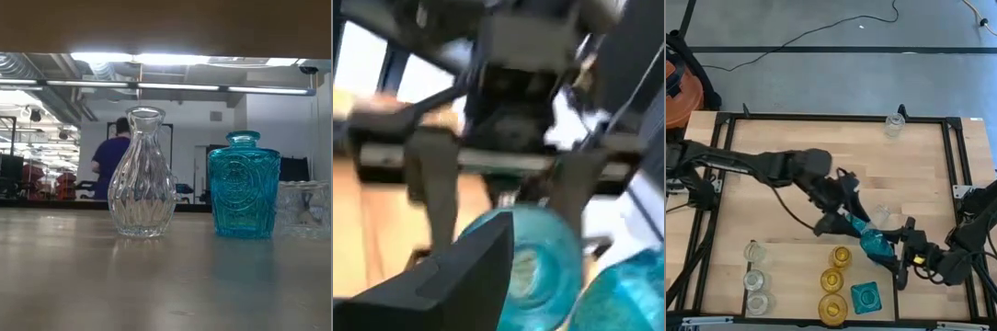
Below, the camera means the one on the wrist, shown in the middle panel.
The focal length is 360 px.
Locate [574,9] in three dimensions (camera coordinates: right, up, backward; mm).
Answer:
(51, 106, -234)

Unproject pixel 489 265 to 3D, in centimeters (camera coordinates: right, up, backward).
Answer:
(-0.2, -2.3, -8.2)

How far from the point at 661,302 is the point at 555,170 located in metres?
0.117

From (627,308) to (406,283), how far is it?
8.39 inches

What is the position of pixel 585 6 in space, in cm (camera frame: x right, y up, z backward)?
(5.8, 10.7, -23.0)

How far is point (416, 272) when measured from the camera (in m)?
0.071

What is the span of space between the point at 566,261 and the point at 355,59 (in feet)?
2.746

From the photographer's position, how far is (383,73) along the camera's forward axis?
139.7 centimetres

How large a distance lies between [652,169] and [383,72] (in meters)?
2.021

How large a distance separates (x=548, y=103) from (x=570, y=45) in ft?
0.120

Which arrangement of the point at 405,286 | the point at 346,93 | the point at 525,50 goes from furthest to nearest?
the point at 346,93
the point at 525,50
the point at 405,286

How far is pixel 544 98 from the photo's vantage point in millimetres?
208

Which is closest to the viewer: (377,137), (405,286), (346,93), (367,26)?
(405,286)

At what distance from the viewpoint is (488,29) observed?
0.620ft

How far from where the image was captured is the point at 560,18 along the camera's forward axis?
240 millimetres

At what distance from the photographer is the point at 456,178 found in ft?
0.664

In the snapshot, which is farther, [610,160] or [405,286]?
[610,160]

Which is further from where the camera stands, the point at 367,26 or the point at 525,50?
the point at 367,26

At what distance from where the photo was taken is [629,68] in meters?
2.594

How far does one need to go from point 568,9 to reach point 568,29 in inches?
2.06

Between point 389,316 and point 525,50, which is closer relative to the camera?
point 389,316

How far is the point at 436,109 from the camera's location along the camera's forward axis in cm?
51.2

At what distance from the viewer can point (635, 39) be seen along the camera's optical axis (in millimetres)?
2509
